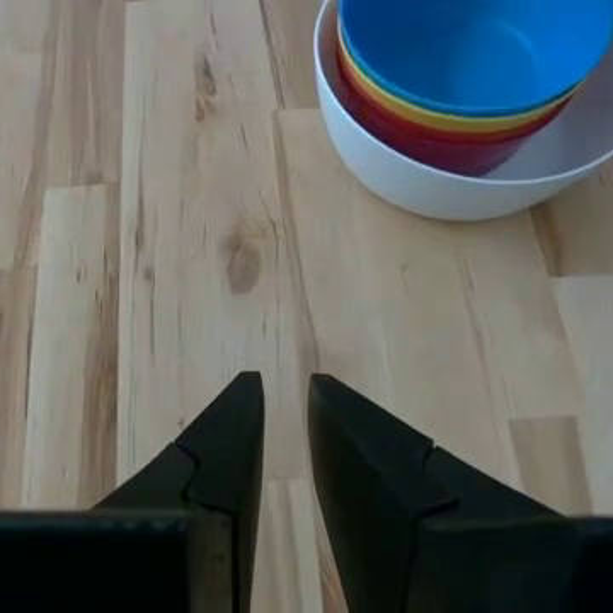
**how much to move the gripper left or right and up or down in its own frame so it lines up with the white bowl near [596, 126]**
16.9 cm right, 5.0 cm up.

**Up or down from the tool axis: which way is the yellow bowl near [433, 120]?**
Up.

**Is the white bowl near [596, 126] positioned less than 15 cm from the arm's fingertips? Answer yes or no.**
No.

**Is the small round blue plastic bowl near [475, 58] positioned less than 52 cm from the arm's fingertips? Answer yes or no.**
Yes.

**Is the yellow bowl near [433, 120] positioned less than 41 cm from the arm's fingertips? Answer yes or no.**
Yes.

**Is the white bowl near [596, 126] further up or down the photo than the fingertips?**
Up.

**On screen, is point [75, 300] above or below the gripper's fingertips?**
Above.

